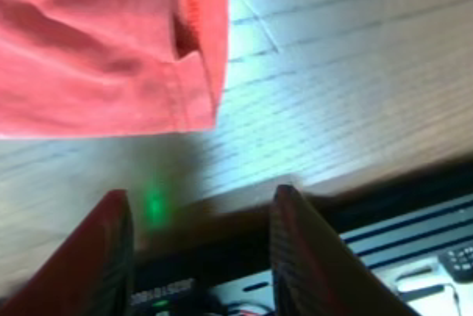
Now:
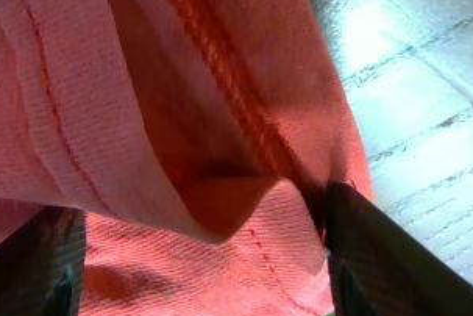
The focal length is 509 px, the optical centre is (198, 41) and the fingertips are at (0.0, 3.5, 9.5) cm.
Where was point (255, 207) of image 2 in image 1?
[185, 56]
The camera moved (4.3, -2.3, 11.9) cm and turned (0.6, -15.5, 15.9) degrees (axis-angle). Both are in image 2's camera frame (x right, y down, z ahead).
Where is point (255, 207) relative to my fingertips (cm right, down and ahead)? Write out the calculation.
Same point in image 1: (185, 56)
Lens distortion: small
Corrected for the turn = (185, 56) rotated by (-0.6, 15.5, -15.9) degrees = (329, 45)
Parallax in y = 45 − 207 = -162 px
Pixels from centre = 45 − 41 = 4 px
Depth = (focal length × move down − pixels from centre × move ahead) / parallax = (509 × (-2.3) − 4 × 11.9) / (-162) = (-1170.7 − 47.6) / (-162) = -1218.3 / (-162) = 7.5 cm
Right of the camera = (x − centre x) × depth / focal length = (255 − 198) × 7.5 / 509 = 0.8 cm
Down from the camera = (y − centre y) × depth / focal length = (207 − 41) × 7.5 / 509 = 2.4 cm
From the fingertips = (right, down, depth) − fingertips = (0.8, 2.4, 7.5) − (0.0, 3.5, 9.5) = (0.8, -1.1, -2.0) cm
Between the fingers? maybe
